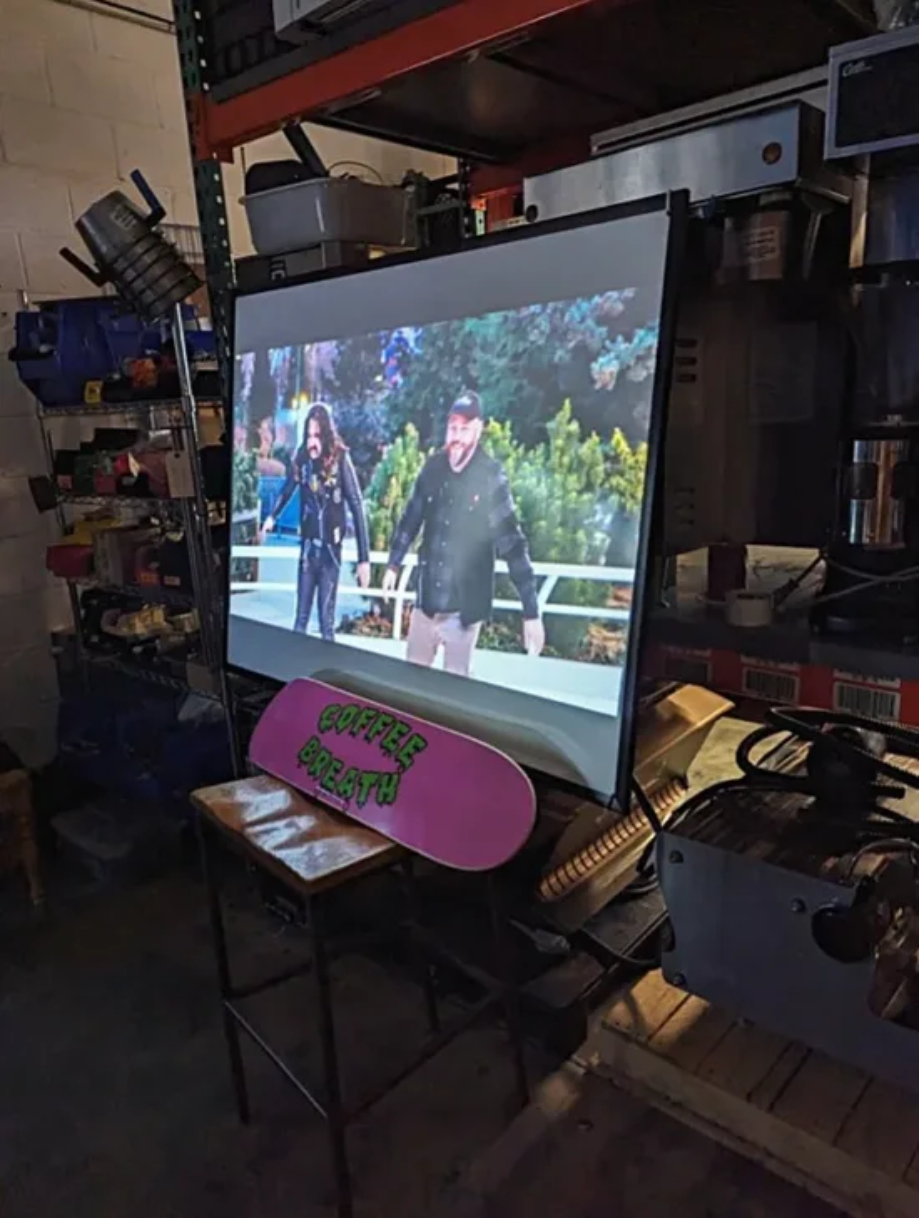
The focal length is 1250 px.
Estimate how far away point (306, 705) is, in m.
2.896
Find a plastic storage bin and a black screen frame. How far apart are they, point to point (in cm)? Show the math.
Plastic storage bin: at (330, 214), depth ≈ 324.3 cm
Black screen frame: at (654, 436), depth ≈ 221.7 cm
Difference across the image ≈ 99.1 cm
Depth difference = 324.3 - 221.7 = 102.6 cm
Straight-line distance = sqrt(difference across the image^2 + depth difference^2) = sqrt(99.1^2 + 102.6^2) = 142.6 cm
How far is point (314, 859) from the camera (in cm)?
252.1
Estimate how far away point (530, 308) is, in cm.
241.8
